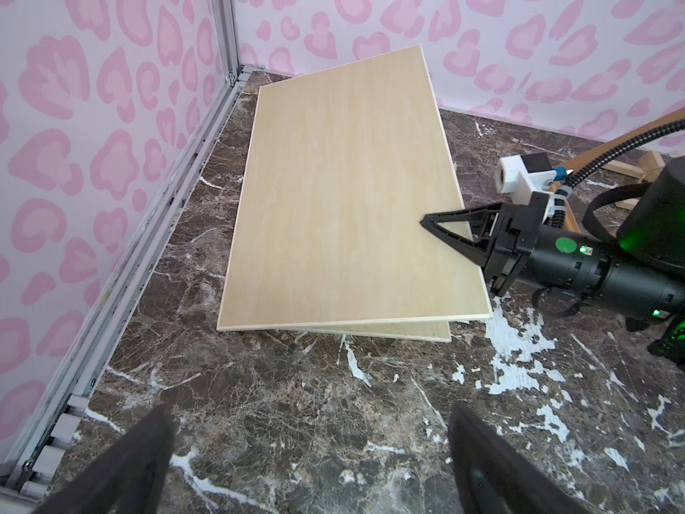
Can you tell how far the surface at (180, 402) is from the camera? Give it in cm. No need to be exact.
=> 30
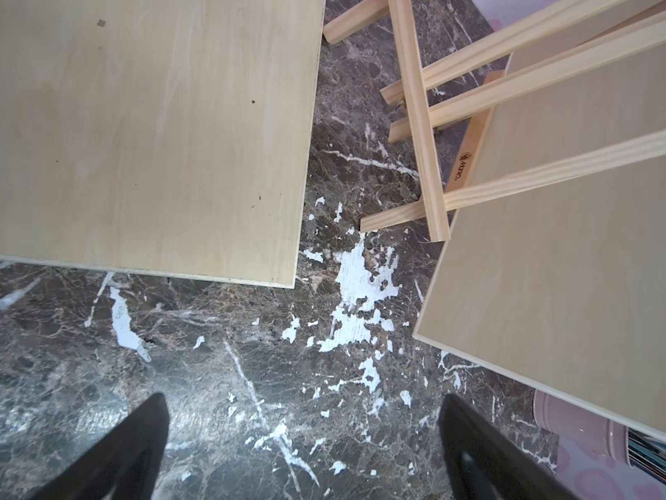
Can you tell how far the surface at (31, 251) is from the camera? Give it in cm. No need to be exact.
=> 14
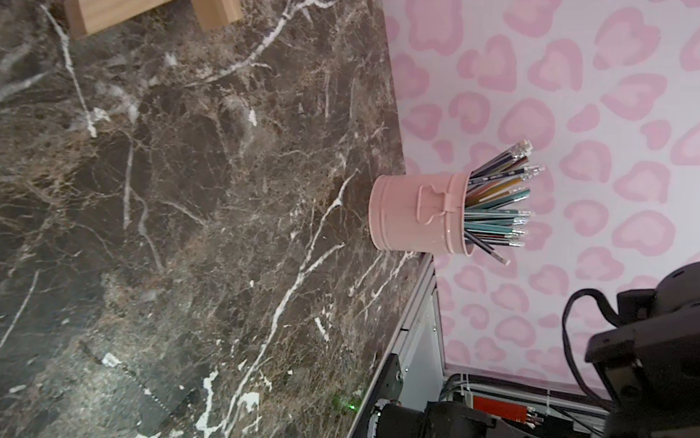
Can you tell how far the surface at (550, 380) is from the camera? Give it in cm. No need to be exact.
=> 86
